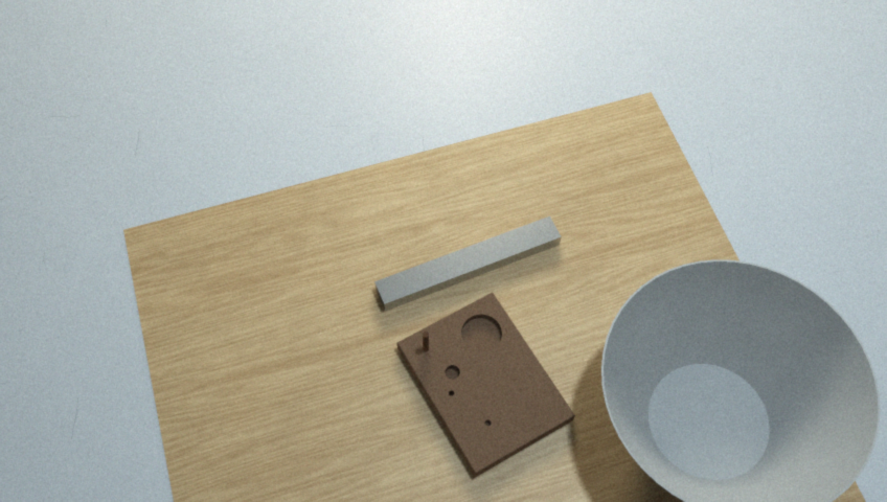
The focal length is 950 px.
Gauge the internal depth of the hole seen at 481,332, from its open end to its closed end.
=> 0.007m.
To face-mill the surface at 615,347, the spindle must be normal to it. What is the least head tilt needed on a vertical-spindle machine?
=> 63 degrees.
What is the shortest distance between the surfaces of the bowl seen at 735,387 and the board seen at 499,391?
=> 0.040m.
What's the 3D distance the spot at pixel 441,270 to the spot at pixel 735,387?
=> 0.224m.
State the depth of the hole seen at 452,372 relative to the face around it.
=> 0.006m.
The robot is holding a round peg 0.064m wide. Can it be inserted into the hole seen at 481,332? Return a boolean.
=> False
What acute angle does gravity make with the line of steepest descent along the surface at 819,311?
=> 26 degrees.
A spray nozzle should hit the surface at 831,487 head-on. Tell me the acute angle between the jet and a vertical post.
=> 64 degrees.
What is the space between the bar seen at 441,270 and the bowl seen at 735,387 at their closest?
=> 0.105m.
